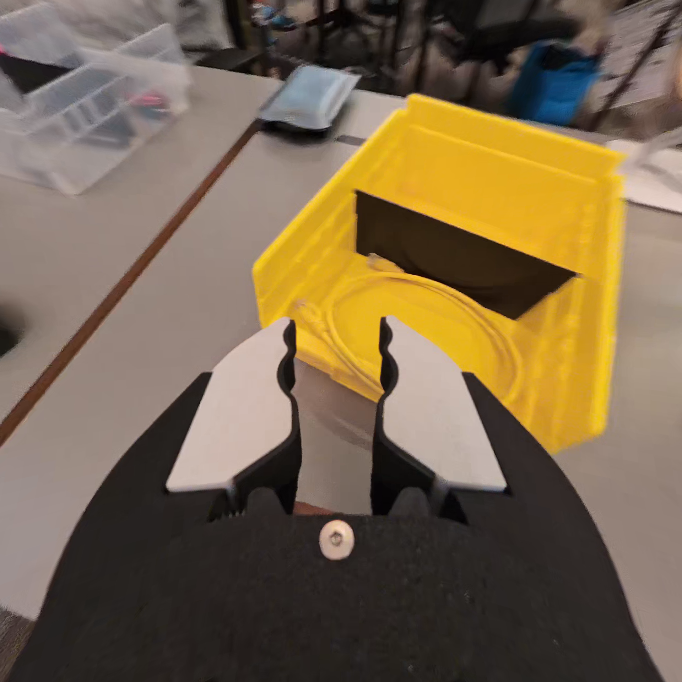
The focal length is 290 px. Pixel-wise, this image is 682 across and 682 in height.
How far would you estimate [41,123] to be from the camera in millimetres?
321

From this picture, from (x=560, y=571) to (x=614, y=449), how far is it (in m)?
0.273

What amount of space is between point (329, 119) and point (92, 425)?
47.9 centimetres

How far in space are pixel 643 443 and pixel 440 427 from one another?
29.1 cm

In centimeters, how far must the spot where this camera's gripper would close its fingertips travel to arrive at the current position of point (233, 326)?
17.4

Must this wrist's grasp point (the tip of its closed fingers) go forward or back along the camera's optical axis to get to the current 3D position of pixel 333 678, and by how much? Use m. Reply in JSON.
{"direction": "back", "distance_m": 0.107}

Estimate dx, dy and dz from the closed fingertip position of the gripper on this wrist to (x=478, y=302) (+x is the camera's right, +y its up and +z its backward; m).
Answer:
(0.146, 0.031, -0.158)

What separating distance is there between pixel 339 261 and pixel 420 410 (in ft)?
0.788

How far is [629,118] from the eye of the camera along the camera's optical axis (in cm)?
190.4

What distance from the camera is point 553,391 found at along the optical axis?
18.8 centimetres

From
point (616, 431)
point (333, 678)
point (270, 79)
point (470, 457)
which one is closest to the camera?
point (333, 678)

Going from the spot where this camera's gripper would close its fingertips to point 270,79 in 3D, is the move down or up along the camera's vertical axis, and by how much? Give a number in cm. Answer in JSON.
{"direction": "up", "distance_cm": 49.3}

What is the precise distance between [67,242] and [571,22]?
6.158 ft

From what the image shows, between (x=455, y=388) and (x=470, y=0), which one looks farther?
(x=470, y=0)

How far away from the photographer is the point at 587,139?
1.562ft

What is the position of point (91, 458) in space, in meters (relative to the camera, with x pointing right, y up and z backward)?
(-0.195, -0.092, -0.223)

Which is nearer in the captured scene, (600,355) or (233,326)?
(600,355)

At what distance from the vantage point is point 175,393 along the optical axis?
24.9cm

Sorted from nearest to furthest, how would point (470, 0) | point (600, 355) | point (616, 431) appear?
point (600, 355)
point (616, 431)
point (470, 0)

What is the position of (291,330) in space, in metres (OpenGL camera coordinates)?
(-0.021, 0.004, -0.121)

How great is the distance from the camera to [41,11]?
435 millimetres

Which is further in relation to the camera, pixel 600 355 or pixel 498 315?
pixel 498 315

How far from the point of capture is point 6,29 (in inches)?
15.98

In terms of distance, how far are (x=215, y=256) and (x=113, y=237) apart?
138 millimetres

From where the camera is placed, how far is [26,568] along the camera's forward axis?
7.48 inches

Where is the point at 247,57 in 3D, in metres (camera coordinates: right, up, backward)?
(-0.241, 0.734, -0.740)

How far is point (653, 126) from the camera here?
186.7cm
